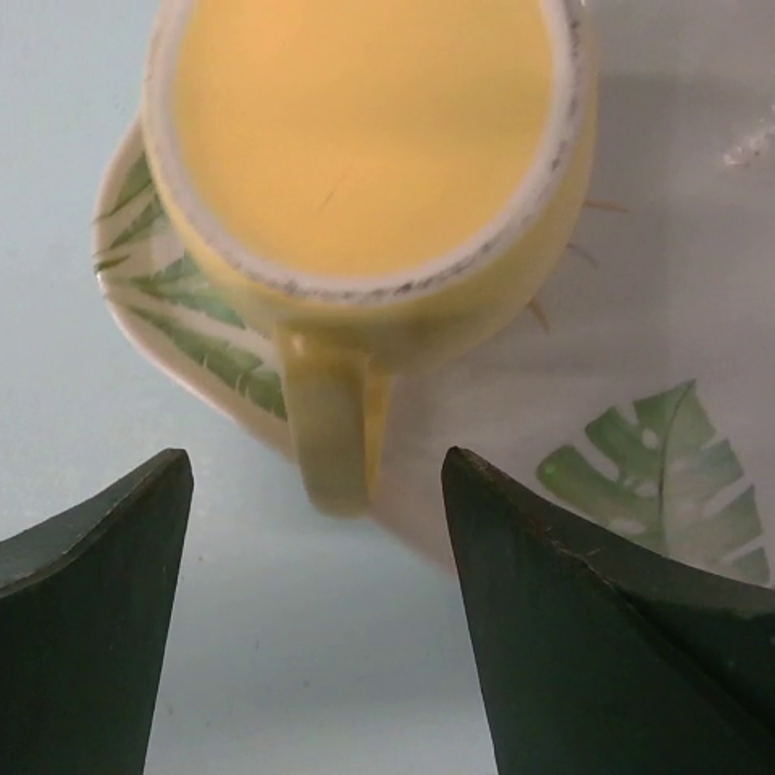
### Find which of the yellow mug and the leaf-print tray at (653, 396) is closer to the robot's fingertips.
yellow mug

